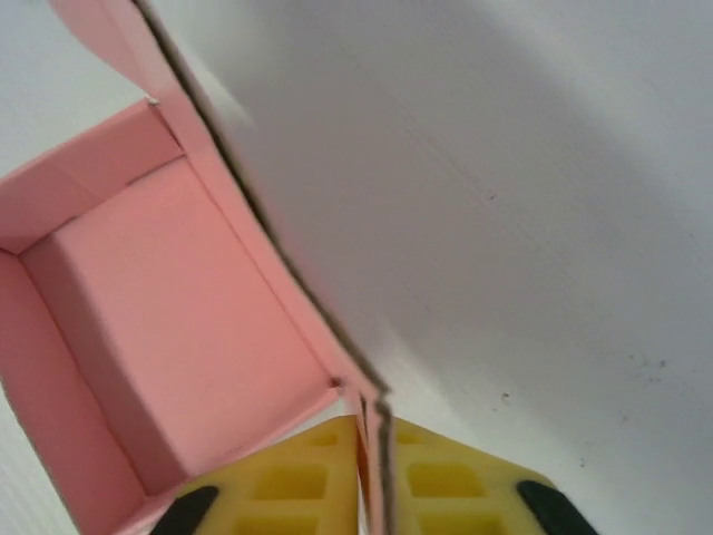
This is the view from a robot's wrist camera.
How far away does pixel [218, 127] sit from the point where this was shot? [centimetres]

22

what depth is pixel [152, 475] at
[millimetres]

191

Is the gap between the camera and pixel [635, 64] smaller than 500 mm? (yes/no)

Yes.

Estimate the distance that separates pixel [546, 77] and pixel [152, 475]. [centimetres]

27

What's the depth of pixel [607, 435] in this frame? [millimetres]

191

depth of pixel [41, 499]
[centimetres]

20

